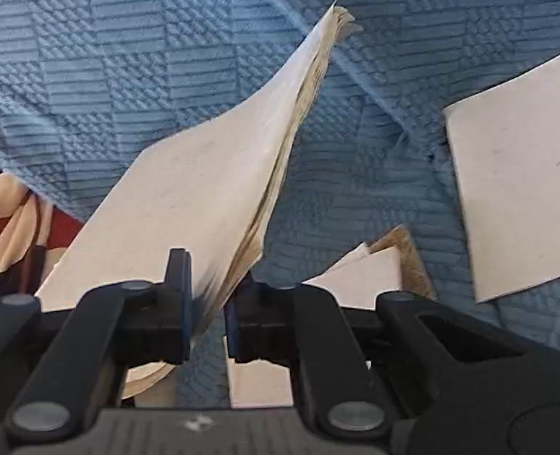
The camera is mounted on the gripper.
### Quick sanity check: the point at (145, 145) more than 23 cm out from the camera? (Y/N)
Y

### How far apart, point to point, are the point at (31, 150) and the point at (280, 328), in centimeters? Round it. Tell me briefly.
Close to 49 cm.

### what depth is the point at (448, 104) at
I need it in centimeters. Round it. Tell me briefly.
About 46 cm.

### Work out how far the point at (416, 350) is from the camera's viewpoint. I need it in centimeters. Round it. Tell me briefly.
It's about 8 cm away.

